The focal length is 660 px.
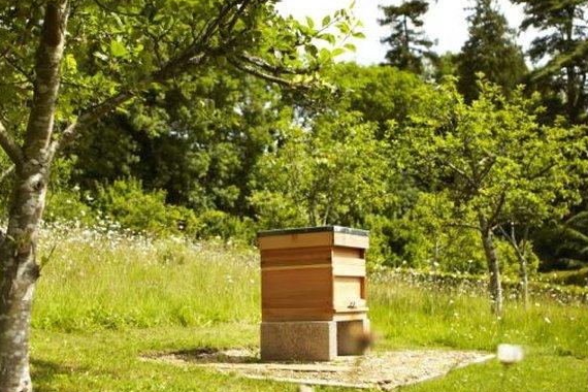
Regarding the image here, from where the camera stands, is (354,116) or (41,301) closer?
(41,301)

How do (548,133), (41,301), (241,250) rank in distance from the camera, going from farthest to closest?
(241,250) > (548,133) > (41,301)

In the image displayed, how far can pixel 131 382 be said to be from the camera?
573cm

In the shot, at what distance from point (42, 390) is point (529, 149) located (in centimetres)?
1335

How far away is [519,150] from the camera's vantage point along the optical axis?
15434mm

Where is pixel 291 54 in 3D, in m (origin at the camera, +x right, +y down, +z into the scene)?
(-0.03, -1.11, 5.20)

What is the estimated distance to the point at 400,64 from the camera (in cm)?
4425

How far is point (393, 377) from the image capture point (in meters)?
7.12

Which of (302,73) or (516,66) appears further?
(516,66)

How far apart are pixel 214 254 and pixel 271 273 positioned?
7.28 metres

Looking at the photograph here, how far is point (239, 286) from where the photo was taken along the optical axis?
13.7 meters

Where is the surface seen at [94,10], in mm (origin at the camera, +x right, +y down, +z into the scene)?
(-1625, -1507, 5202)

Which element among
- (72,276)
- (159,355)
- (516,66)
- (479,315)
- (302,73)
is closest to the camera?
(302,73)

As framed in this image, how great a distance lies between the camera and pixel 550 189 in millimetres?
16240

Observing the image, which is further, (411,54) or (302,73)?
(411,54)

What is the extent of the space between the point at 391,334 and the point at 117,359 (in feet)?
19.7

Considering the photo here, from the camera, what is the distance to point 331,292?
27.9ft

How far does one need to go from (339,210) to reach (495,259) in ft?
25.3

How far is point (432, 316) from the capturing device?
13255 mm

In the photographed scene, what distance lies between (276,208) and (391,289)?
7.78 m

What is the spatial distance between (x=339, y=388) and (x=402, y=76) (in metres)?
33.4

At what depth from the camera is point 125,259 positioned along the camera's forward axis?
12554mm

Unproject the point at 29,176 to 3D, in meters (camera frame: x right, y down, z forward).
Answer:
(-1.82, -0.13, 4.35)
